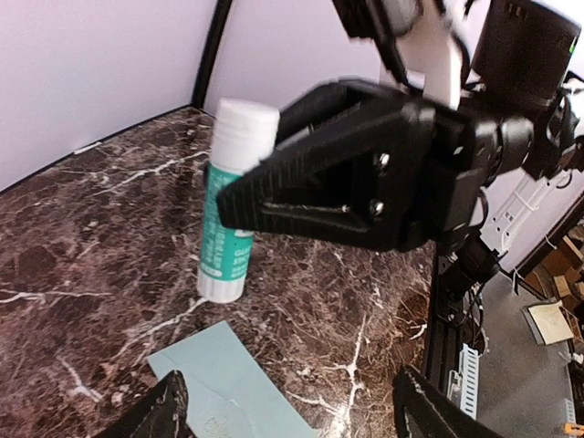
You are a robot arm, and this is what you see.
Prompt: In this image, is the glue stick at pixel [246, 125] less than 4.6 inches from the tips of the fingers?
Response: Yes

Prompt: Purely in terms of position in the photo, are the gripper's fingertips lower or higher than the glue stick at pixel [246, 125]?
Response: Lower

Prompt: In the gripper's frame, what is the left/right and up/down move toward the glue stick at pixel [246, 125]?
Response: 0.6 inches to the left and 2.9 inches up

